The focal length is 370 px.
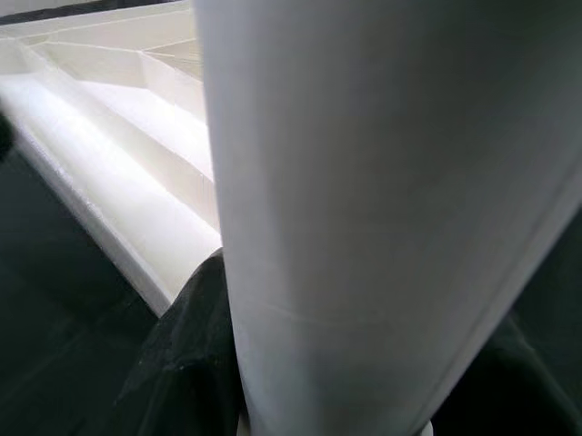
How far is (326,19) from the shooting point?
4.3cm

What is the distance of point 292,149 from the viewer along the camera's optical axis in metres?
0.05

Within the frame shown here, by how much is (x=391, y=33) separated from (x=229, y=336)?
50mm

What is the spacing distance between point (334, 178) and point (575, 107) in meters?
0.03

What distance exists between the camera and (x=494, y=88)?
44mm

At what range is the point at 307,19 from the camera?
0.04m

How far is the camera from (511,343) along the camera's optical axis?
0.06 m

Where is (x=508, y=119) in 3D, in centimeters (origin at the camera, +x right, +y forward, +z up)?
(2.7, 4.6, 1.2)

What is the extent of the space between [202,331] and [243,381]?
12mm

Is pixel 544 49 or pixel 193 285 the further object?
pixel 193 285

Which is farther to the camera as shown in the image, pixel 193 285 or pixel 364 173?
pixel 193 285

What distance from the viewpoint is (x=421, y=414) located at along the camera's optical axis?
2.42 inches

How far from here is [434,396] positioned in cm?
6.0

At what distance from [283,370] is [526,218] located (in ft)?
0.14

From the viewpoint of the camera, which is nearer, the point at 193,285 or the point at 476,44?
the point at 476,44

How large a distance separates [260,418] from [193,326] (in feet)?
0.07

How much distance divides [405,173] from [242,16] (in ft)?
0.10

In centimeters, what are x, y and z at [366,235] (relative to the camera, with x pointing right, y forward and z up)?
(1.1, 5.3, -0.3)

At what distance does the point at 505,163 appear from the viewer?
0.05 meters

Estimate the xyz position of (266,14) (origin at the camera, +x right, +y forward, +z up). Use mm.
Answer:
(-3, 46, 25)

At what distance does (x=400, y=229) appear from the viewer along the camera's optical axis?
0.05 metres
